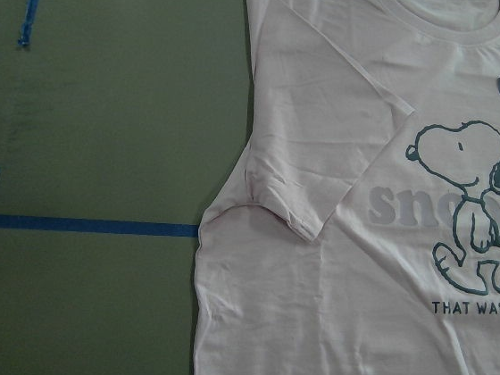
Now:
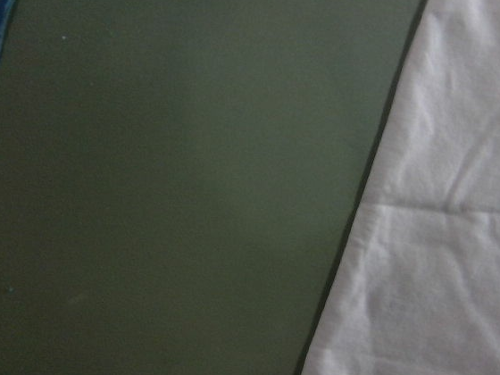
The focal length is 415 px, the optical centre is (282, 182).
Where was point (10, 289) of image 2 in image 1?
out of view
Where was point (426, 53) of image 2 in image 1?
out of view
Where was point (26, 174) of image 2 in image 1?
out of view
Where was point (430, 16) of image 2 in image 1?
out of view
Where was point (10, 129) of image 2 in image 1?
out of view
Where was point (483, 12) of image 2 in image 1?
out of view
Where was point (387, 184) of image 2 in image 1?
out of view
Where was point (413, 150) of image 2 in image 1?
out of view
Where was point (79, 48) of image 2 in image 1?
out of view
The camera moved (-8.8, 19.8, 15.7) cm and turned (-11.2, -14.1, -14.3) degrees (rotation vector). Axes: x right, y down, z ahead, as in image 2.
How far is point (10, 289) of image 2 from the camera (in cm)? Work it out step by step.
In image 1: out of view, so can't triangulate
Estimated depth ≈ 16.5 cm
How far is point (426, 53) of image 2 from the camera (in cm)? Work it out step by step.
In image 1: out of view, so can't triangulate
Estimated depth ≈ 17.3 cm
